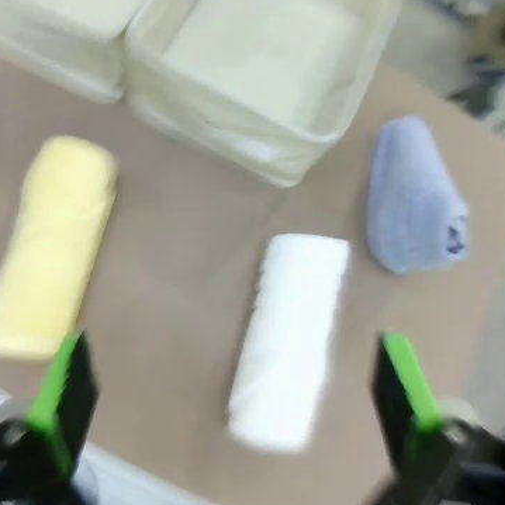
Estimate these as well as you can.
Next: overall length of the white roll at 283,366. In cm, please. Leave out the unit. 21.8
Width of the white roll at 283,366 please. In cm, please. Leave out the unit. 8.3
